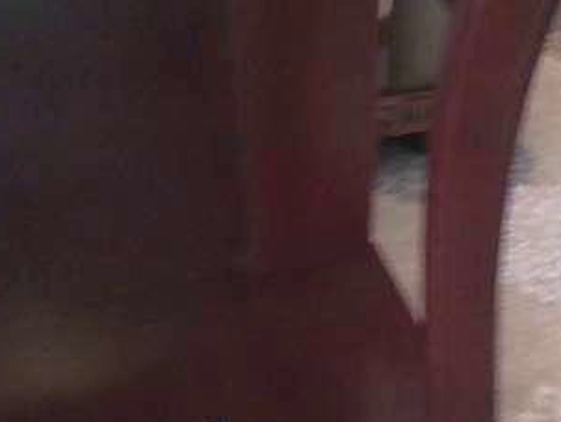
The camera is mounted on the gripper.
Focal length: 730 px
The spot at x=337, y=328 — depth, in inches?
35.9 inches from the camera.
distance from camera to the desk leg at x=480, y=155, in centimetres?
The camera is 56.6 centimetres from the desk leg at x=480, y=155.
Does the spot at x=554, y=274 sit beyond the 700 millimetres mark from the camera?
yes
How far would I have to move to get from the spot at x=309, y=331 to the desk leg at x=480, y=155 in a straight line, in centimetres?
Best guess: 41.3 centimetres.
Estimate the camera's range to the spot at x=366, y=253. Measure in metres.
Estimated at 1.022 metres.
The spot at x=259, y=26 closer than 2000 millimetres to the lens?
yes
